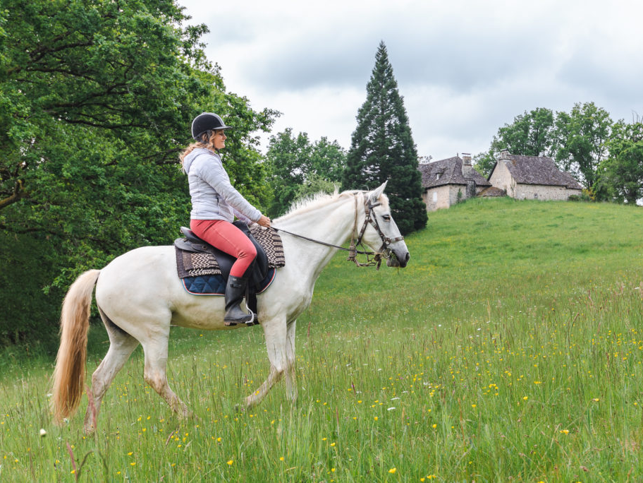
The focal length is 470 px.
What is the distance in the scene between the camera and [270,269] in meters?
5.11

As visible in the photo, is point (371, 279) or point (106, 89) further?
point (371, 279)

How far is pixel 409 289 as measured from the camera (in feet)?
70.2

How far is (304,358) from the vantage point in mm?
6530

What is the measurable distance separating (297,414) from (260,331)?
1008 centimetres

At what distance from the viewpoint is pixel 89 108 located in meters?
13.8

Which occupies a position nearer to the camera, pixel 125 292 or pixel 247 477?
pixel 247 477

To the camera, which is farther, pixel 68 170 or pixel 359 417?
pixel 68 170

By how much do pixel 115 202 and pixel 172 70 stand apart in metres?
3.68

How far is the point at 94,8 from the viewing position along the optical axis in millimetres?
11725

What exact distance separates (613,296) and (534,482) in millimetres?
6564

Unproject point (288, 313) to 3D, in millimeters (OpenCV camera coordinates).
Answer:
(-364, 778, 5163)

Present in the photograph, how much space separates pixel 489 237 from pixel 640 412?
35797mm

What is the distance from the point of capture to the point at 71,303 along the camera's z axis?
4.87 metres

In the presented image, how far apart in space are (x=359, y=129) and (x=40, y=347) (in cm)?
3896

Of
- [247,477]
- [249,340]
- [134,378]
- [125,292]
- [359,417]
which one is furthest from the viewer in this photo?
[249,340]

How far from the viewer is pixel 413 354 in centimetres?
572

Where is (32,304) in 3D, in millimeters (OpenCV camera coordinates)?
(-8166, 1781, 13362)

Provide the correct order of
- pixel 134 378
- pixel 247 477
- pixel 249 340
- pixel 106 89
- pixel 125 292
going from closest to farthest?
pixel 247 477 < pixel 125 292 < pixel 134 378 < pixel 249 340 < pixel 106 89

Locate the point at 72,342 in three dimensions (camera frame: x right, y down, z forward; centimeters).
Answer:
(-254, 102, 483)

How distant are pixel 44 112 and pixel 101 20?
2728 mm

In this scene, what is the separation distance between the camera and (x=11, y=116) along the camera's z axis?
10.4 metres

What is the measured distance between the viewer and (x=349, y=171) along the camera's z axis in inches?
1832
